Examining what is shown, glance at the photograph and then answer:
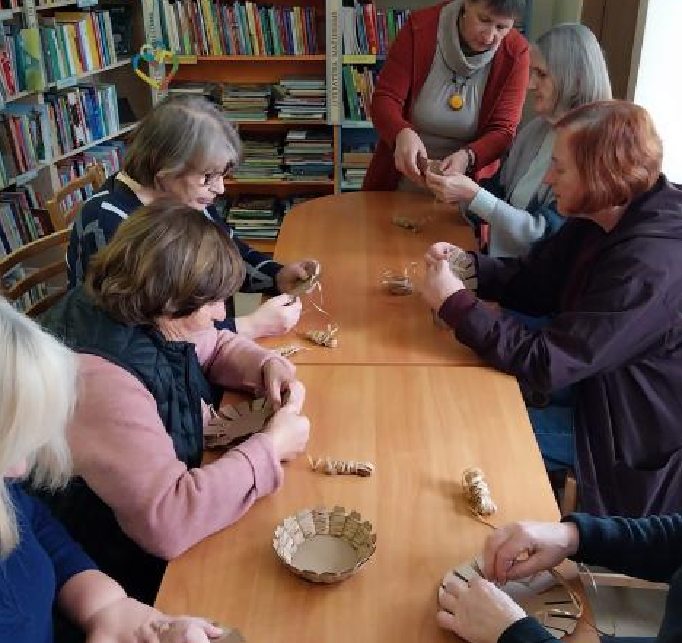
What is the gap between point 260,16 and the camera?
4316 mm

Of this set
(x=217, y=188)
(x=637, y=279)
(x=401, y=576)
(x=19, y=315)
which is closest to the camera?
(x=19, y=315)

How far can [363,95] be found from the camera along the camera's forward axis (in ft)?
14.5

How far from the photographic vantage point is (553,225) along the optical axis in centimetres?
222

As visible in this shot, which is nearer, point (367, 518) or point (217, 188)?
point (367, 518)

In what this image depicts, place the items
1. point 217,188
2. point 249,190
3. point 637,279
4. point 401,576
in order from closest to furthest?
1. point 401,576
2. point 637,279
3. point 217,188
4. point 249,190

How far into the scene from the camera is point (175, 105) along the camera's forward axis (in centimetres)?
188

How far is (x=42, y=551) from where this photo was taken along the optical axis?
111cm

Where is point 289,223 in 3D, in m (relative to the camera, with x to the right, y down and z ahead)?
(-0.18, -0.33, 2.62)

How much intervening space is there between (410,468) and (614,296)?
581mm

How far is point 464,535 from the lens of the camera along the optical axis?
1.19 meters

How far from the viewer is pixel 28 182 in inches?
150

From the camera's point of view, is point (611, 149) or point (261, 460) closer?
point (261, 460)

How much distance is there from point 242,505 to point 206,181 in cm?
95

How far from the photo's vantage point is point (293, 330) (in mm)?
1881

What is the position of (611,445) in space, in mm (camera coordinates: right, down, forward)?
(606, 278, 1723)

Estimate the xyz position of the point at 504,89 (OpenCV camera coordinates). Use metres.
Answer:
(0.59, -0.83, 2.77)

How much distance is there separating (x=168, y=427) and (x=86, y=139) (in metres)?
3.27

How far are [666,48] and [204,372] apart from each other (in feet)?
7.22

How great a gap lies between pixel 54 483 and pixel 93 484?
0.14 m

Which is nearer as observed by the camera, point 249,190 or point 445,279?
point 445,279

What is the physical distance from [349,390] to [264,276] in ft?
2.21

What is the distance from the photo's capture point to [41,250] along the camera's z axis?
7.30 feet
